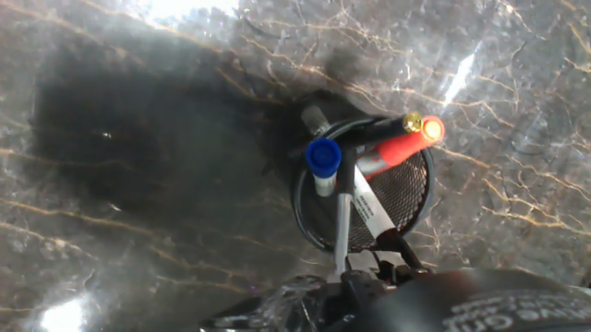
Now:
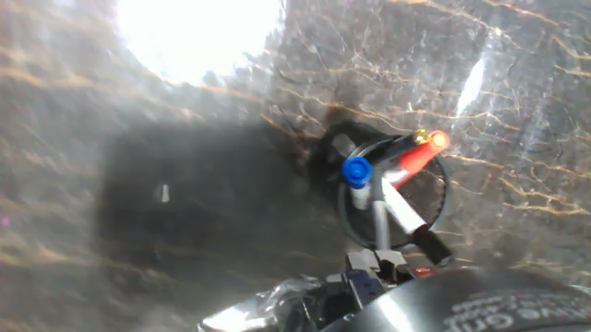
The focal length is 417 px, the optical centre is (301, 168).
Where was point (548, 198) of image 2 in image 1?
[531, 207]
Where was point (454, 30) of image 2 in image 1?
[460, 0]
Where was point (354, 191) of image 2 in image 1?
[316, 178]
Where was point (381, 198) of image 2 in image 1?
[349, 190]
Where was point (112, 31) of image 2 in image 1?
out of view
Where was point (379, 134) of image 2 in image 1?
[357, 111]
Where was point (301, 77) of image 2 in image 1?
[272, 28]
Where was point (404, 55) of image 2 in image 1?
[398, 20]
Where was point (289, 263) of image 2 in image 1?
[234, 248]
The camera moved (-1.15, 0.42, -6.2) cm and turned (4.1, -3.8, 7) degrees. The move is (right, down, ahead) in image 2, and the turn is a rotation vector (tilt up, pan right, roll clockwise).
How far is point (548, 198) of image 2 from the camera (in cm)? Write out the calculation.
Same point in image 1: (531, 207)
Lens distortion: small
Without the rotation = (531, 207) rotated by (-4.1, 3.8, -7) degrees = (575, 208)
Parallax in x = 575 - 548 = 27 px
Pixels from centre = 575 - 301 = 274 px
Depth = (focal length * move right - pixels from centre * move ahead) / parallax = (417 * (-1.15) - 274 * (-6.2)) / 27 = (-479.55 - (-1698.8)) / 27 = 1219.25 / 27 = 45.2 cm
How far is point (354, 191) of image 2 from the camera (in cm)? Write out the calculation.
Same point in image 1: (316, 178)
Lens distortion: small
Without the rotation = (316, 178) rotated by (-4.1, 3.8, -7) degrees = (347, 204)
Parallax in y = 204 - 191 = 13 px
Pixels from centre = 204 - 168 = 36 px
Depth = (focal length * move down - pixels from centre * move ahead) / parallax = (417 * 0.42 - 36 * (-6.2)) / 13 = (175.14 - (-223.2)) / 13 = 398.34 / 13 = 30.6 cm
